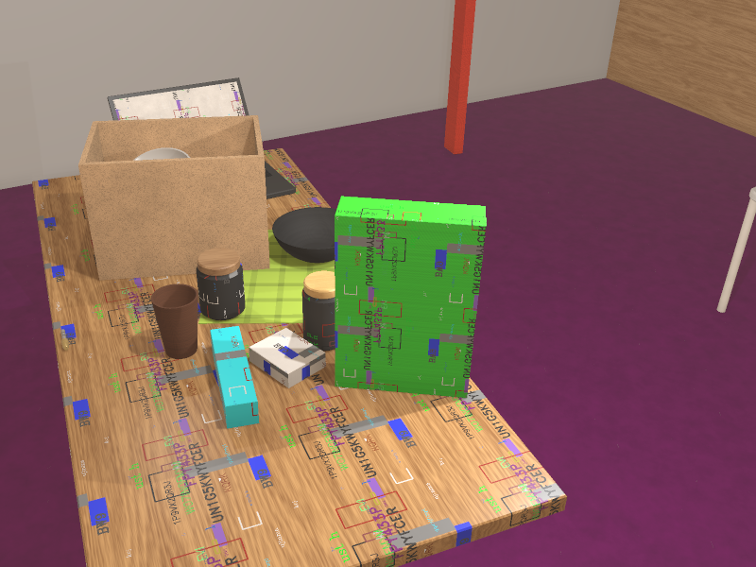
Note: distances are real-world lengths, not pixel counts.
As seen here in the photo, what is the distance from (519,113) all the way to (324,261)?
3.242m

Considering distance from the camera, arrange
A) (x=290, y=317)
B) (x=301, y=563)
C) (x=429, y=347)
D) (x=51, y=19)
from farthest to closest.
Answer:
(x=51, y=19)
(x=290, y=317)
(x=429, y=347)
(x=301, y=563)

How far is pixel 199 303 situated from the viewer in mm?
1324

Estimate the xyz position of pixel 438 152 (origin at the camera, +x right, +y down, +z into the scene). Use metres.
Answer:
(0.296, -0.645, 3.948)

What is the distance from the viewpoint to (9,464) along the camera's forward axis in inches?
82.32

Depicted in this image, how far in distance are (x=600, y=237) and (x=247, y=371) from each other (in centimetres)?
238.1

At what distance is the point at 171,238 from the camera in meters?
1.400

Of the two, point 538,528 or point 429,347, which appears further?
point 538,528

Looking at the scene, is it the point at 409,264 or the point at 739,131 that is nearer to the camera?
the point at 409,264

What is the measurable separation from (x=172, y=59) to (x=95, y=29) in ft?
1.152

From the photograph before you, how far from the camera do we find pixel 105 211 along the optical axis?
53.21 inches

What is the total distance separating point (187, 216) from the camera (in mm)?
1384

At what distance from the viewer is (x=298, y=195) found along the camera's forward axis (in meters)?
1.734

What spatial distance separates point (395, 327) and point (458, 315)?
0.298ft

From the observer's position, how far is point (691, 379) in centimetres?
247.2

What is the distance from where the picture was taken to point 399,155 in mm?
3904

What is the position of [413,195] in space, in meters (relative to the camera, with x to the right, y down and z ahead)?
(0.156, -0.389, 3.531)
